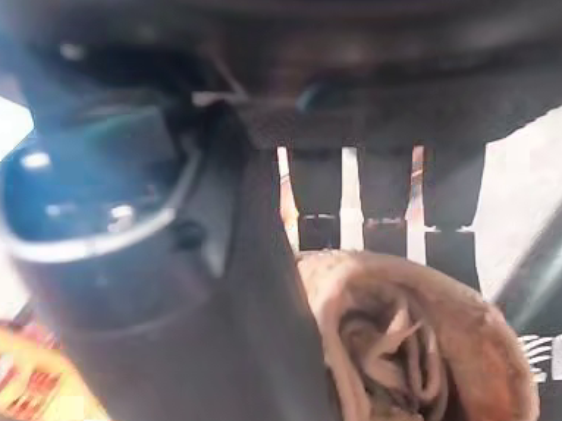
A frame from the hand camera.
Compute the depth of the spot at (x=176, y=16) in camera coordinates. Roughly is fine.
~5 cm
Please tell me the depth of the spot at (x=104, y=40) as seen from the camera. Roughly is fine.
~5 cm
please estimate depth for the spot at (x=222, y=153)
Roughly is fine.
~5 cm
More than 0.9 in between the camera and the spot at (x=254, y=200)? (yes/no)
yes
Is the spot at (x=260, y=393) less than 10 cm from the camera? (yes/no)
yes
